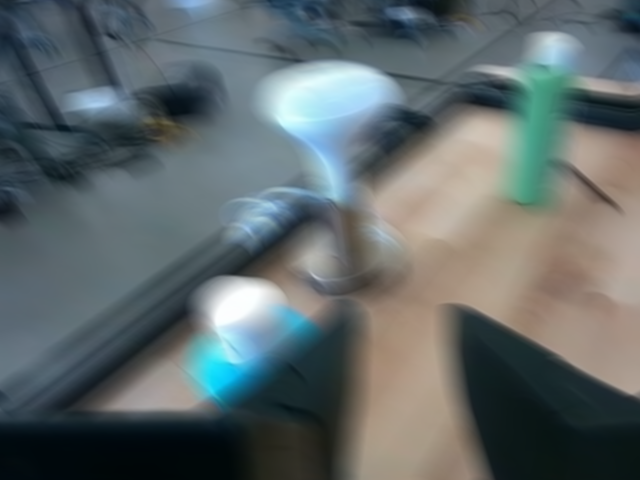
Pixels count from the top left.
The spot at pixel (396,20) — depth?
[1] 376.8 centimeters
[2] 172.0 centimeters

[1]

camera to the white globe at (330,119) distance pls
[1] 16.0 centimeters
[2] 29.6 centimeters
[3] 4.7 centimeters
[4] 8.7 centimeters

[2]

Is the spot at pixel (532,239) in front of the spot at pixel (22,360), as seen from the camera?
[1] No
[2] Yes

[2]

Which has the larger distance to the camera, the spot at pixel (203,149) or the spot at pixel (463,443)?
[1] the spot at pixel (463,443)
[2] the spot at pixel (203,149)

[2]

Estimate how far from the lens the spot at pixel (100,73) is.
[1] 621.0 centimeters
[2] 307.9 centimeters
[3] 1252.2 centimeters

[2]

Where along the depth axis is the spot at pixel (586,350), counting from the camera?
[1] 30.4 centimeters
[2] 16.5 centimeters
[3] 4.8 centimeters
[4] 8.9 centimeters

[1]

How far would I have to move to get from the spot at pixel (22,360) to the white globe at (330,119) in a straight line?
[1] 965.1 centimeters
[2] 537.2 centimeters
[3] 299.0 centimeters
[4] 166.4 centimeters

[4]

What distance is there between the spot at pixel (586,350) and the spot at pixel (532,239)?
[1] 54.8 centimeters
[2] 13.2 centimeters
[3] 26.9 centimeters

[2]

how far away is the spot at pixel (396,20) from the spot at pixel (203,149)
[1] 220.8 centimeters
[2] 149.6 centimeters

[1]

